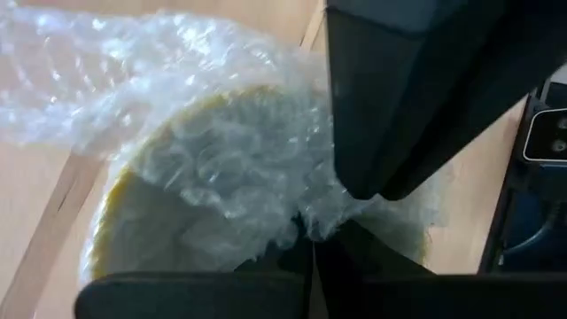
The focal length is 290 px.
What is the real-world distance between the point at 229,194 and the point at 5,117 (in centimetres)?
13.1

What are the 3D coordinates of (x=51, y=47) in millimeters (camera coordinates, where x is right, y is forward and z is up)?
(-114, 138, 56)

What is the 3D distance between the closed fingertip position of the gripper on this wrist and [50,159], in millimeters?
132

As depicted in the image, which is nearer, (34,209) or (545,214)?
(34,209)

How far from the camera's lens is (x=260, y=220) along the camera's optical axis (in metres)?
0.09

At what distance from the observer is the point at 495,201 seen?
21.9 centimetres

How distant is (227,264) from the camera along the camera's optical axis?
87 mm

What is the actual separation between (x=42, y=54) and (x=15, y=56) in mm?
11

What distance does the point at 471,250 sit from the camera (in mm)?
214

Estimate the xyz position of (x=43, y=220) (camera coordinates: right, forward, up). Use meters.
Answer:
(-0.120, 0.140, -0.029)

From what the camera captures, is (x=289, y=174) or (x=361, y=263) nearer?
(x=361, y=263)

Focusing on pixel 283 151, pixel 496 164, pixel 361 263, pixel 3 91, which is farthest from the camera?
pixel 496 164

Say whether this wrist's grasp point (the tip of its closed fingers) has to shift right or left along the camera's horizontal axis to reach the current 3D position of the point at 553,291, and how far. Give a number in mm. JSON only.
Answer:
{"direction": "right", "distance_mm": 23}

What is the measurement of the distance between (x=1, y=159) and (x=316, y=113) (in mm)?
153

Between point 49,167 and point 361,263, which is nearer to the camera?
point 361,263

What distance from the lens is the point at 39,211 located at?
139 millimetres

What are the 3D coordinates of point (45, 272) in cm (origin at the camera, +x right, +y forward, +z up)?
(-12.0, 14.1, -5.5)

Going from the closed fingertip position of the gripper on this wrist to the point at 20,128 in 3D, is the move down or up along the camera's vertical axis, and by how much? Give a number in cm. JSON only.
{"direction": "up", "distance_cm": 3.6}

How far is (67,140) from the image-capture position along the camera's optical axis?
0.466 feet

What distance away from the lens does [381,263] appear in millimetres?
61

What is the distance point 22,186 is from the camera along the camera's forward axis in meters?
0.14

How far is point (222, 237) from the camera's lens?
8.8 centimetres

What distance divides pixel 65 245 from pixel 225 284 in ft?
0.50

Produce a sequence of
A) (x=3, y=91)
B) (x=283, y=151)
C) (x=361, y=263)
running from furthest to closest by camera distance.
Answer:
1. (x=3, y=91)
2. (x=283, y=151)
3. (x=361, y=263)

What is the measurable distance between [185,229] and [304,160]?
4.2 centimetres

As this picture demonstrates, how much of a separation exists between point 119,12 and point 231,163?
12.0 centimetres

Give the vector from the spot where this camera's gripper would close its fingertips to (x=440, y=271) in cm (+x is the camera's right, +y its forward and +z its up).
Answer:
(10.3, 9.8, -6.0)
